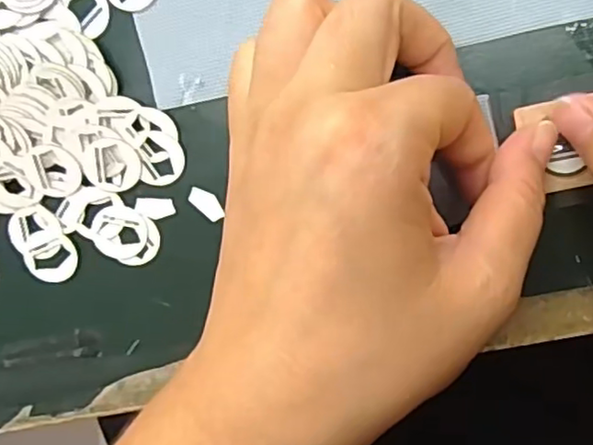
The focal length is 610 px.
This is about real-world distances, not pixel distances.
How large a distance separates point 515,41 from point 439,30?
30mm

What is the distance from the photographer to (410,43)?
0.175m

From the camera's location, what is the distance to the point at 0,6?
8.51 inches

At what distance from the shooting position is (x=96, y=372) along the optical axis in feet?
0.779

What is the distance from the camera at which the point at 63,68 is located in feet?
0.701

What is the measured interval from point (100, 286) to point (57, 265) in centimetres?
1.6

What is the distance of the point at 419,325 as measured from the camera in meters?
0.146

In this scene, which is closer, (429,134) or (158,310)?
(429,134)

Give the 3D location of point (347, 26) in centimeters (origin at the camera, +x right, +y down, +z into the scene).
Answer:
(1.4, -5.2, 16.2)

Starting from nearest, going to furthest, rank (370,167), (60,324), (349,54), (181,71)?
(370,167) < (349,54) < (181,71) < (60,324)

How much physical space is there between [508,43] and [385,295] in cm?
10.1

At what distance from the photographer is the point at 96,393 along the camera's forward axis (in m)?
0.238

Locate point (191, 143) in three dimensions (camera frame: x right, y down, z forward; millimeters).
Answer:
(-33, -27, 217)

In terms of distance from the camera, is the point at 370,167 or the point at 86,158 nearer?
the point at 370,167

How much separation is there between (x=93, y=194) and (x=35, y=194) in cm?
1.9

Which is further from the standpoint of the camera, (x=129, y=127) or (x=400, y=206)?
(x=129, y=127)

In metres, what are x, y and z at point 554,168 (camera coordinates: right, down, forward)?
(0.084, -0.017, 0.187)

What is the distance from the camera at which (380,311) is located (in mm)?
143

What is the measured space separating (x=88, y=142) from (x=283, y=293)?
102 mm

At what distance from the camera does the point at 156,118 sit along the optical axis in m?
0.216

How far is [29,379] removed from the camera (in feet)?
0.800

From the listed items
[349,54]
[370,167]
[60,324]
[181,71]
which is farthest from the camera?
[60,324]
